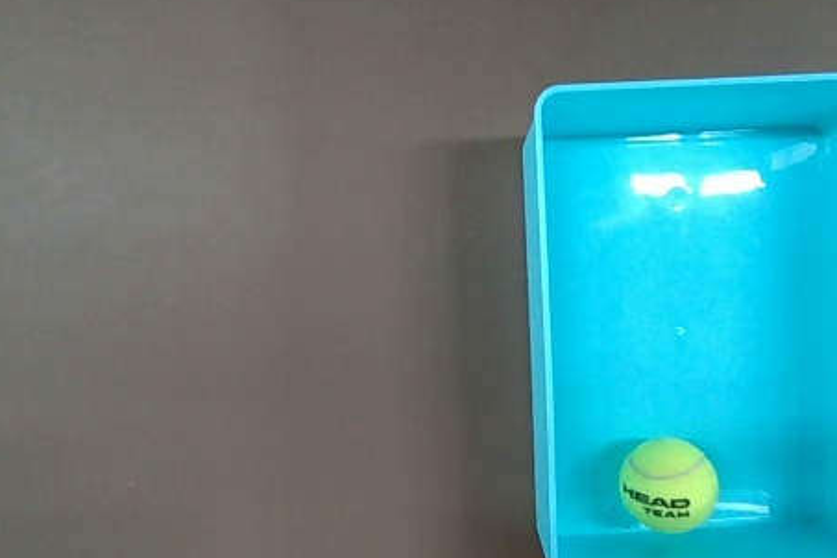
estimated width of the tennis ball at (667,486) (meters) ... 0.065
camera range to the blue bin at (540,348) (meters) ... 0.457
